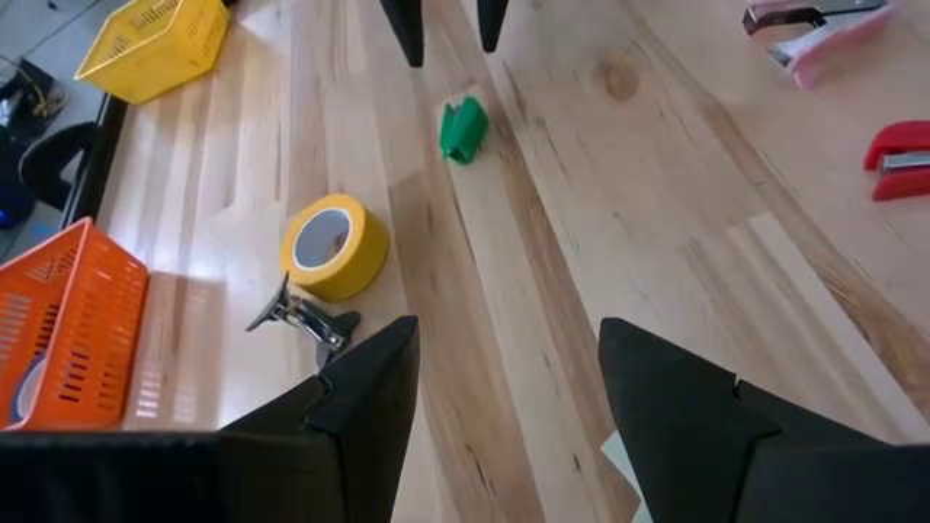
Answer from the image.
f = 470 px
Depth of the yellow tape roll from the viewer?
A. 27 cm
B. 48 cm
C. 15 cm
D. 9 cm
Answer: A
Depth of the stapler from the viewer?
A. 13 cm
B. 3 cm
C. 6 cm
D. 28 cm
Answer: D
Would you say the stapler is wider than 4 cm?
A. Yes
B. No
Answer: B
